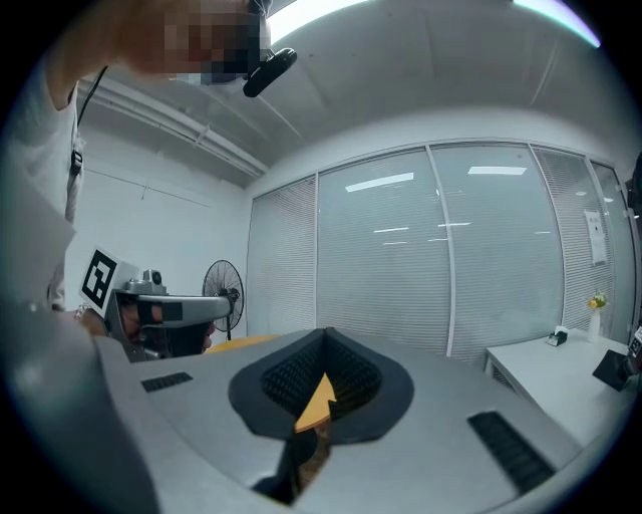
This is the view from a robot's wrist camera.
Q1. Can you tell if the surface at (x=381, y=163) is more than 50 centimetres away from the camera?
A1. Yep

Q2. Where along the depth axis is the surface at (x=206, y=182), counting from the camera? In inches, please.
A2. Approximately 62.2 inches

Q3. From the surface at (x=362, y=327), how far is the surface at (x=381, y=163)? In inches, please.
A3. Approximately 55.2 inches

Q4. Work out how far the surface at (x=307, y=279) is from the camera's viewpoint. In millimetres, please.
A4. Approximately 1394 millimetres

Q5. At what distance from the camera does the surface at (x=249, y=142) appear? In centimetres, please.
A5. Approximately 194.3 centimetres

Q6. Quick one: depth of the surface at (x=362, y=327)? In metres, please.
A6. Approximately 1.110 metres

